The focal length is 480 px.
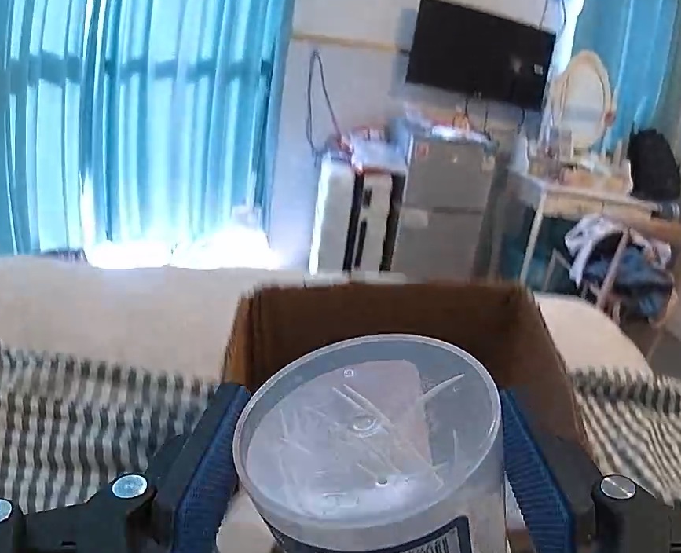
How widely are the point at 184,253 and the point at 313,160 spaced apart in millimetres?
708

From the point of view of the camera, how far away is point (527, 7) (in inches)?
75.77

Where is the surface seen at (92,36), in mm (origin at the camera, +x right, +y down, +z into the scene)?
(-1097, -1029, 1719)

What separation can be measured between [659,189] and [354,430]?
264.1 centimetres

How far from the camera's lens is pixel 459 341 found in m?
0.46

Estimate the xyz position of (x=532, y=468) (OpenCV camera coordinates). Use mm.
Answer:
(38, 39, 87)

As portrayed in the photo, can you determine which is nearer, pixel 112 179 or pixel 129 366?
pixel 129 366

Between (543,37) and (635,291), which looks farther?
(543,37)

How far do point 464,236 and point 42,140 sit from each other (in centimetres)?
177.9

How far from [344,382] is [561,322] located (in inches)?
26.43

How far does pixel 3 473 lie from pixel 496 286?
19.74 inches

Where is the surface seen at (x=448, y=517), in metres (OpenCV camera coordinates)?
(0.021, 0.048, 0.087)

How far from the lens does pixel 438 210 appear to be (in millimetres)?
1937

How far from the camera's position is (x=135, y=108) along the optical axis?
1.98 m

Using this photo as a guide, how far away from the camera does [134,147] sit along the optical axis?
206.0cm

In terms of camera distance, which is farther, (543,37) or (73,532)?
(543,37)

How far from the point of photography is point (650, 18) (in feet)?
6.42

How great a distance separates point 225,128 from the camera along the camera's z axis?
6.905ft

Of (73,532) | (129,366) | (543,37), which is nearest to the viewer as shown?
(73,532)

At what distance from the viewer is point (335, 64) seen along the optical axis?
6.502ft

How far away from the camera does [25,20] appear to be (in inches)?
45.08

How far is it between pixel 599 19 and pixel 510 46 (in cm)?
59.0

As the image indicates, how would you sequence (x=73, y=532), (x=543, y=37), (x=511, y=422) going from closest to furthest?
(x=73, y=532), (x=511, y=422), (x=543, y=37)
